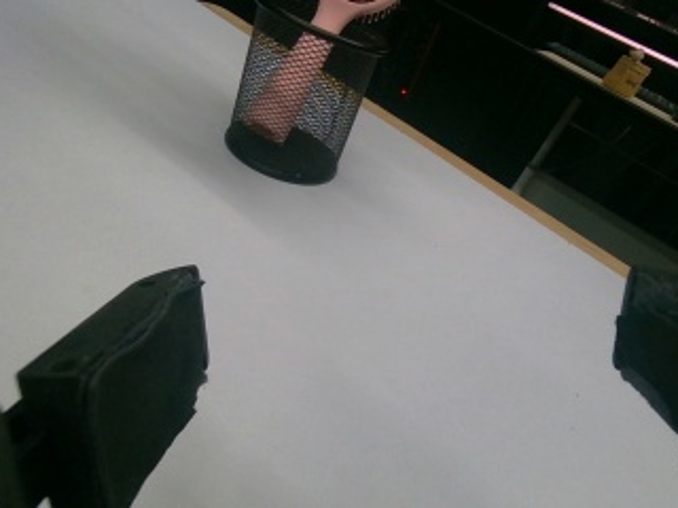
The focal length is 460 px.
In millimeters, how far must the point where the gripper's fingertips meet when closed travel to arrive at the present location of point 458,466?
112

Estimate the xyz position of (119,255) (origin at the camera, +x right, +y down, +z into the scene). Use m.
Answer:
(-0.096, 0.000, 0.210)

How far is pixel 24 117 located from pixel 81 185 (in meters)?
0.07

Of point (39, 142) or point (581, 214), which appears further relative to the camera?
point (581, 214)

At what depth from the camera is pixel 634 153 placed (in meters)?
1.45

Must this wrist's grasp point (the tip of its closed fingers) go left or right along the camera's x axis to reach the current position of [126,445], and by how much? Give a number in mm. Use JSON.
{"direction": "left", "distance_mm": 46}

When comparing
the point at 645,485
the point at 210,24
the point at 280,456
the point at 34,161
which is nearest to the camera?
the point at 280,456

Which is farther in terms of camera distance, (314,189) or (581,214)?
(581,214)

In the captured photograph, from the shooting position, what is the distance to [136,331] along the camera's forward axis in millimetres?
67

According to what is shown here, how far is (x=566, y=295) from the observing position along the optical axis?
33.1cm

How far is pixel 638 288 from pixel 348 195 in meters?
0.26

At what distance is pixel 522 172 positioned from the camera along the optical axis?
5.326 ft

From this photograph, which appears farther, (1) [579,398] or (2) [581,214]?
(2) [581,214]

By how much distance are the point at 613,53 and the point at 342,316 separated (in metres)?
1.55

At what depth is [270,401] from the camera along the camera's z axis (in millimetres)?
179

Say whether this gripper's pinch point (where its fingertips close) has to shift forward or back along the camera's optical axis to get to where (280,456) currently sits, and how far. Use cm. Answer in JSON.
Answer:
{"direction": "forward", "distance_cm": 5.1}

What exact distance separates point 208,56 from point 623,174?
1.51 meters

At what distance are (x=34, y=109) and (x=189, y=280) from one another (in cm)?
25.9

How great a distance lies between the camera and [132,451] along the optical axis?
0.07 meters

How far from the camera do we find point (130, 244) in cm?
21.8

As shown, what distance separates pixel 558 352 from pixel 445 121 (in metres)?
1.61

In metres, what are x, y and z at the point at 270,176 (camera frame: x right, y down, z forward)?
(-0.045, -0.052, 0.312)

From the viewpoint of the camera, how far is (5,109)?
26.5 cm

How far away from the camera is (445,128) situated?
1.76 metres

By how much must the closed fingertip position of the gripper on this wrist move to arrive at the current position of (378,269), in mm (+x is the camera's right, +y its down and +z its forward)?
(7, 3, 160)

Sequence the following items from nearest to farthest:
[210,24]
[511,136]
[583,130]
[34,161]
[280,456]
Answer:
1. [280,456]
2. [34,161]
3. [210,24]
4. [583,130]
5. [511,136]

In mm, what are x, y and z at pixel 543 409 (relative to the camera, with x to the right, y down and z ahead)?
(104, 79, 226)
